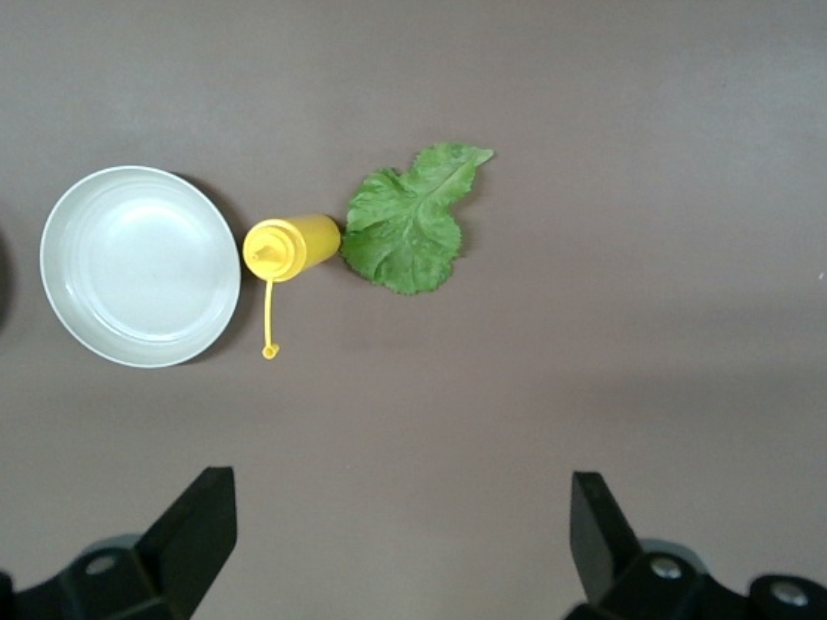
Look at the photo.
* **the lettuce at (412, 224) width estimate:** 10.3cm
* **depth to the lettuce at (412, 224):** 54.4cm
